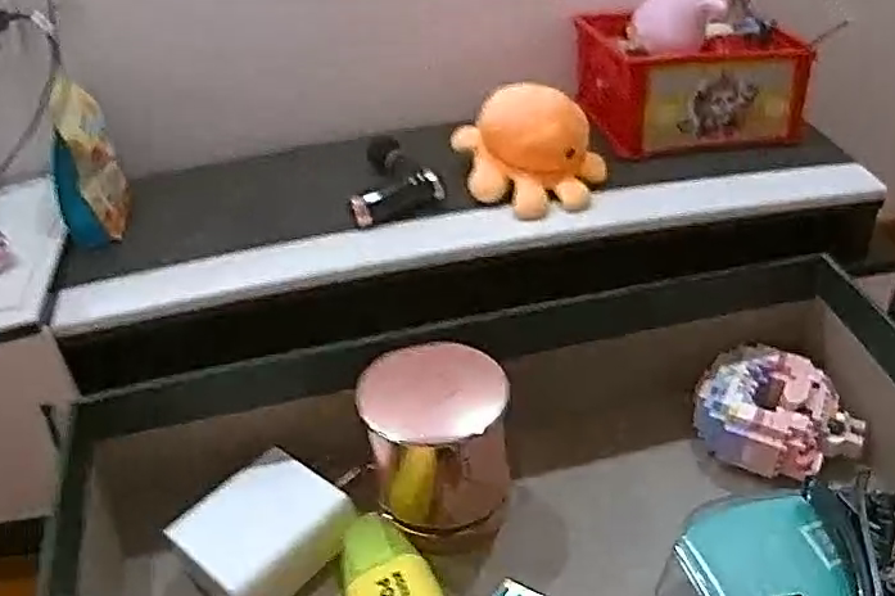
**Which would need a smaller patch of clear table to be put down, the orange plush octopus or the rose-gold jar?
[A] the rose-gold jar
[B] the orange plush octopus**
A

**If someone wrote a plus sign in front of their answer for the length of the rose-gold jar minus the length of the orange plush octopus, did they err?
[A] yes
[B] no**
A

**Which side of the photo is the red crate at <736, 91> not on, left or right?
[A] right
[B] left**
B

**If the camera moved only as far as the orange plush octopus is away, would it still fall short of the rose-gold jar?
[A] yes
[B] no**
B

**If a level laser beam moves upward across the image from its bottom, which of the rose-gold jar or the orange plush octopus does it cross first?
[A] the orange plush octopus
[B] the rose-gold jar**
B

